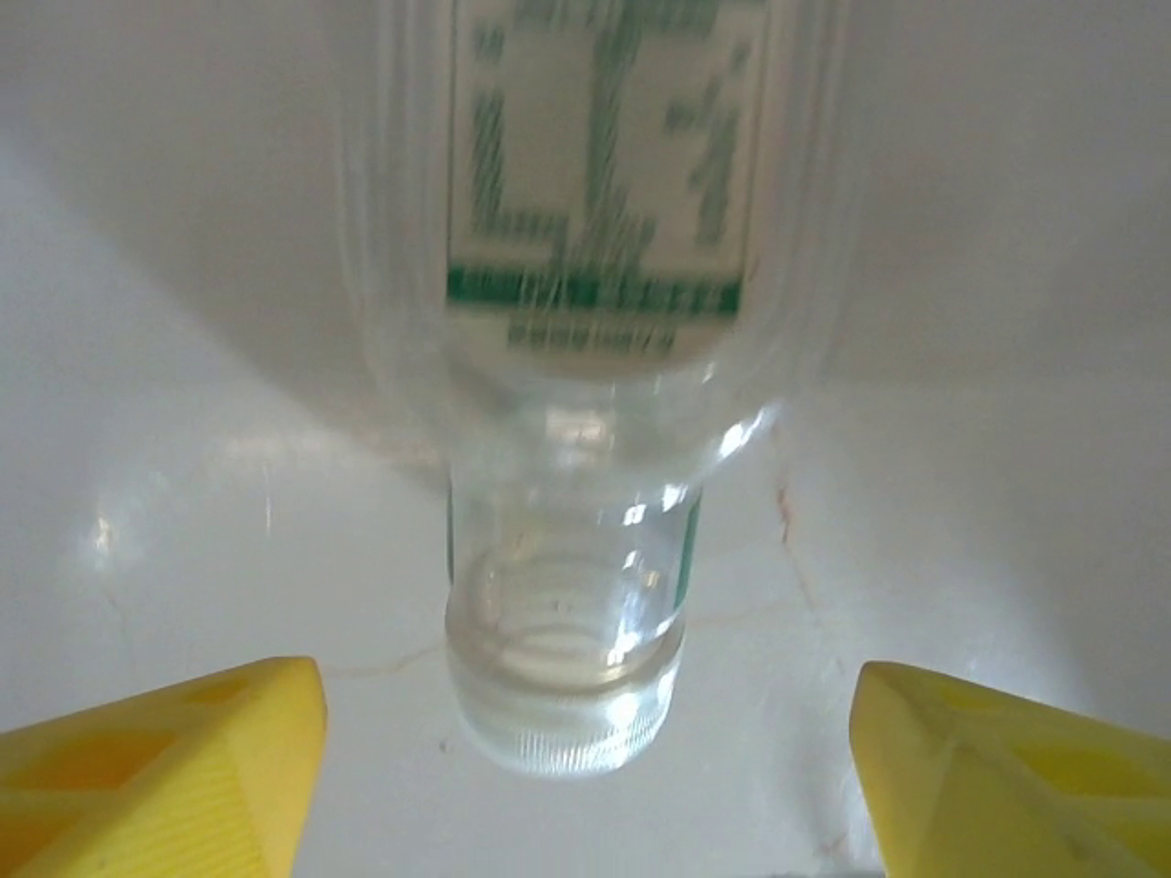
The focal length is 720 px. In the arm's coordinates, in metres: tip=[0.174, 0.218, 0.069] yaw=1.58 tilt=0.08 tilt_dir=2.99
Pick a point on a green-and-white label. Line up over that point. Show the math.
Green-and-white label: pixel (608, 114)
Spot straight below the gripper: (591, 641)
Gap right in the picture ≈ 0.001 m
Gap up in the picture ≈ 0.069 m
Picture right, in the arm's axes = (cos(yaw), sin(yaw)) = (cos(1.58), sin(1.58)) = (-0.009, 1.000)
Picture up, in the arm's axes = (-sin(yaw), cos(yaw)) = (-1.000, -0.009)
Move = gap right × picture right + gap up × picture up = 0.001 × (-0.009, 1.000) + 0.069 × (-1.000, -0.009) = (-0.069, 0.000) m
Target = tip + move = (0.174, 0.218) + (-0.069, 0.000) = (0.105, 0.218) m
Distance to move = √((-0.069)² + 0.000²) = 0.069 m
Already lined up (within 0.02 m)? 0.069 ≥ 0.02, so no
